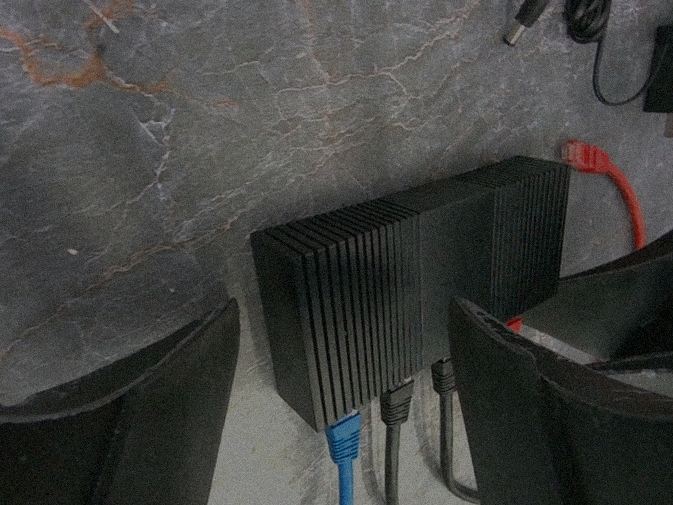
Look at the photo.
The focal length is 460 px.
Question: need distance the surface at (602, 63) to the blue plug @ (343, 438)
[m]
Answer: About 0.227 m.

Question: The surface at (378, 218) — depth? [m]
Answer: About 0.153 m.

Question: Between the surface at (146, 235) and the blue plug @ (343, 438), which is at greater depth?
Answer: The blue plug @ (343, 438).

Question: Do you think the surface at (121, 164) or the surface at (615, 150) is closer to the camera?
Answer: The surface at (121, 164).

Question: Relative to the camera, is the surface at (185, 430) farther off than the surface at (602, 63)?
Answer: No.

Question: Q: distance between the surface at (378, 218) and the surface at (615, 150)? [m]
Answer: About 0.198 m.

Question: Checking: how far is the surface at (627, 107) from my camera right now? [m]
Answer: About 0.261 m.

